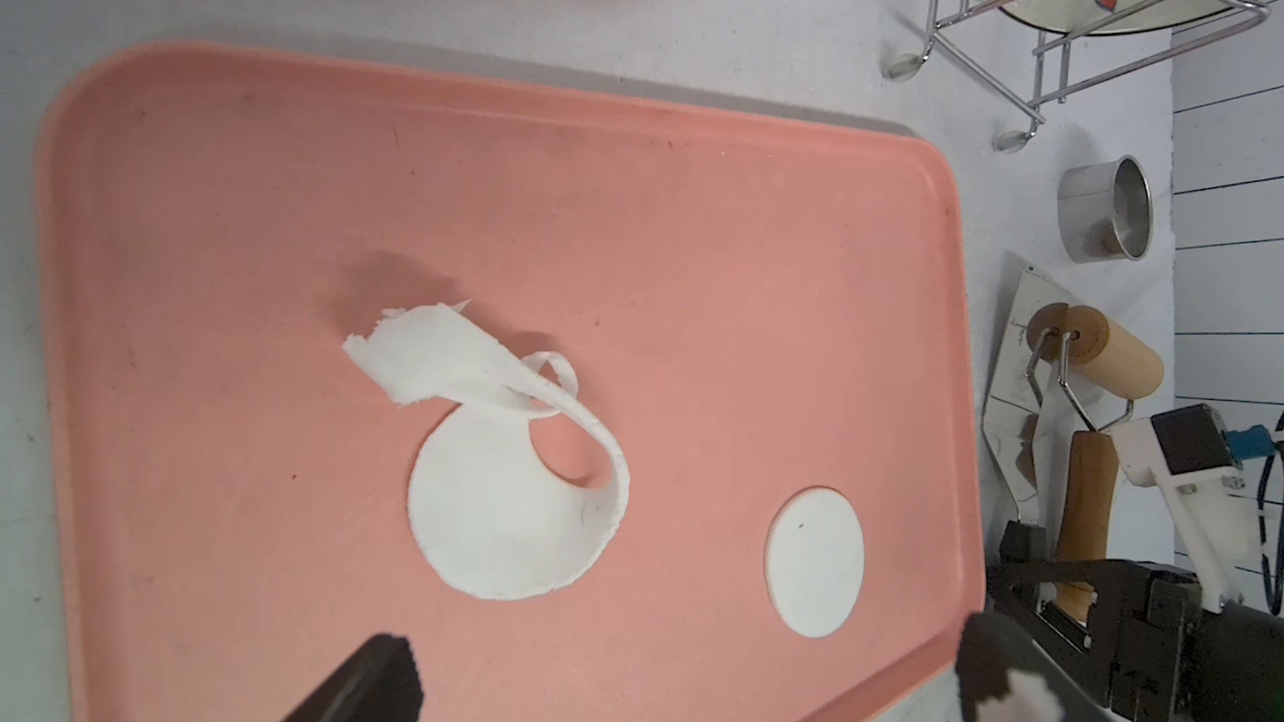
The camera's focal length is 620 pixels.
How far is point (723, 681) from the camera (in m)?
0.27
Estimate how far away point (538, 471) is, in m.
0.22
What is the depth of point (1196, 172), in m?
0.60
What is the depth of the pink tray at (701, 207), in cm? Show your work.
Actual size ≈ 39.9 cm
Edge pixels: (53, 448), (973, 448)
Apparent size = 973 − 53 = 920 px
Distance = focal length × actual size / apparent size = 620 × 39.9 / 920 = 26.9 cm
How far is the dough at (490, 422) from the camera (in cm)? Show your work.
Actual size ≈ 9.8 cm
Edge pixels: (448, 308), (553, 589)
Apparent size = √((553 − 448)² + (589 − 308)²) = 300 px
Distance = focal length × actual size / apparent size = 620 × 9.8 / 300 = 20.3 cm
